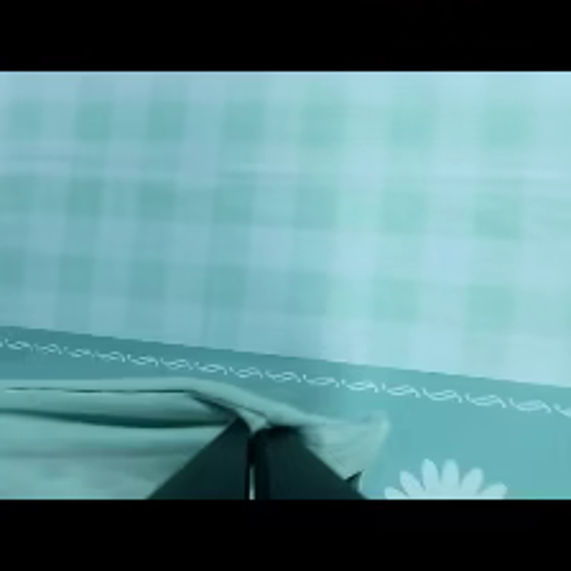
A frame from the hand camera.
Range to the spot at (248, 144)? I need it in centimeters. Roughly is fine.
Around 59 centimeters.

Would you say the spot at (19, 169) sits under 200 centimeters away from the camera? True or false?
True

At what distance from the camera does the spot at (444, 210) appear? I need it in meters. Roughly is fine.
0.54 meters, roughly.

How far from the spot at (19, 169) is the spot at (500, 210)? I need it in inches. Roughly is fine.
Best guess: 19 inches.

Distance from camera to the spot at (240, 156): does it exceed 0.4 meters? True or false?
True

